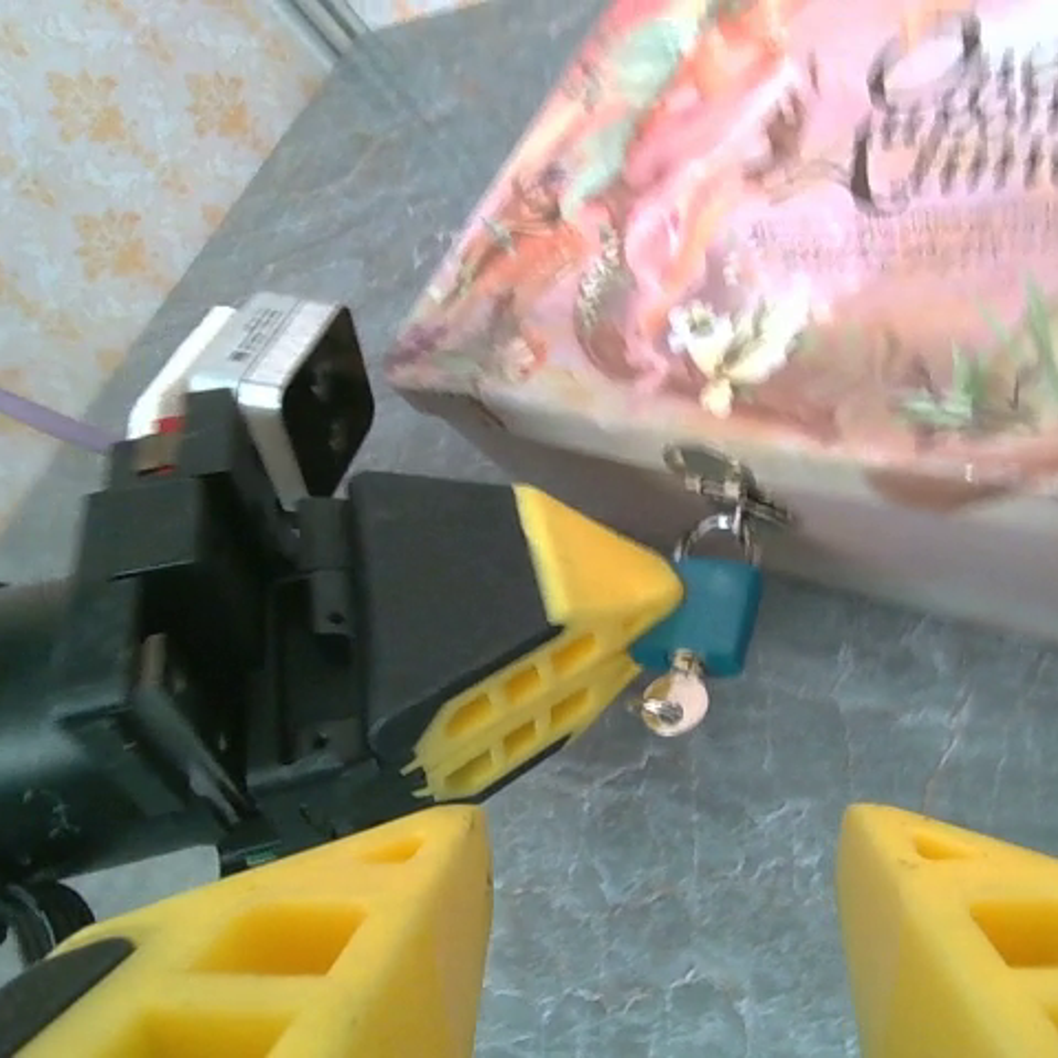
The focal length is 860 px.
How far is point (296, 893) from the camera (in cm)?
7.2
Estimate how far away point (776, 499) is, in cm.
19.5
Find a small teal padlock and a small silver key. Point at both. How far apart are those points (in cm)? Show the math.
Small teal padlock: at (724, 607), depth ≈ 18.9 cm
Small silver key: at (677, 704), depth ≈ 18.9 cm
Difference in the image plane ≈ 2.3 cm
Depth difference = 18.9 − 18.9 = 0.0 cm
Distance = √(difference in the image plane² + depth difference²) = √(2.3² + 0.0²) = 2.3 cm
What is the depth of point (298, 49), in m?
0.713
